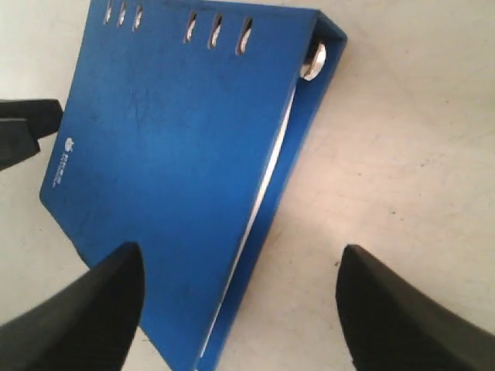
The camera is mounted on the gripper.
Q: lateral offset of the binder near (191, 108) from the end effector's fingertips. Use cm. Answer in a sentence.
Taken left-right from the claw, the binder near (191, 108) is located 2.3cm to the left.

If the hand keeps moving straight where it points, how far until the fingertips are level with the binder near (191, 108) in cm? Answer in a sentence.
Depth-wise, along the approach, the binder near (191, 108) lies in front of the fingers by 6.7cm.

How far is the binder near (191, 108) from the tool's pointing line, up or down, in the wrist camera image in cm? Answer in a sentence.
On the wrist cam picture, the binder near (191, 108) is away from where the fingers aim, vertically, by 3.8cm up.

